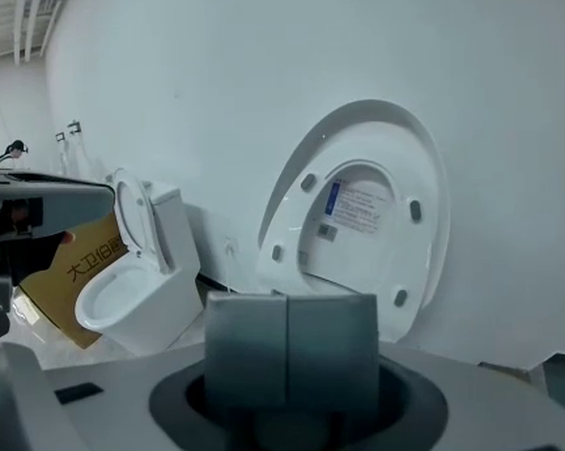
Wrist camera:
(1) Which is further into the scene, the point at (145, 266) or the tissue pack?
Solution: no tissue pack in this image
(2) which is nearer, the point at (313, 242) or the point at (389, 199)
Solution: the point at (389, 199)
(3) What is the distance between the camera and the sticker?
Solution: approx. 42.7 cm
